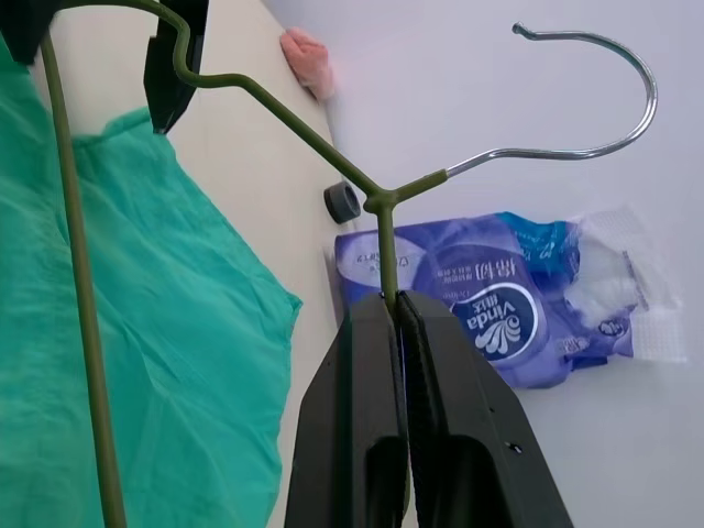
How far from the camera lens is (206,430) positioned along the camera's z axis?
0.998 ft

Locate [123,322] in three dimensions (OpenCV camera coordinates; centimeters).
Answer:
(-13.9, 3.6, 26.9)

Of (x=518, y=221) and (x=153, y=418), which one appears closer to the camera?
(x=153, y=418)

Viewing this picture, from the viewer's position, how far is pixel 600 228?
0.644 metres

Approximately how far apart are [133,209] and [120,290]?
0.234 ft

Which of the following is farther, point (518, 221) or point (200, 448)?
point (518, 221)

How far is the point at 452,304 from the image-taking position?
0.605m

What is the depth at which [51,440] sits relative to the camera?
0.663 feet

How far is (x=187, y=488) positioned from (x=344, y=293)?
1.215ft

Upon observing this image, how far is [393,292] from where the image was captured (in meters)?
0.101

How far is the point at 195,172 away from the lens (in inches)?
16.47

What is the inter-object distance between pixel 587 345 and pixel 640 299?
9.6cm

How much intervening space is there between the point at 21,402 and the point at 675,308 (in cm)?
72.1

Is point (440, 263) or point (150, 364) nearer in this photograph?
point (150, 364)

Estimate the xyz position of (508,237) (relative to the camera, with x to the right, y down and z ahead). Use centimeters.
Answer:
(23.6, -4.0, 63.5)

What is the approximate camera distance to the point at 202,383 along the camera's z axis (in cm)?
31.8

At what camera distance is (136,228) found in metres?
0.313
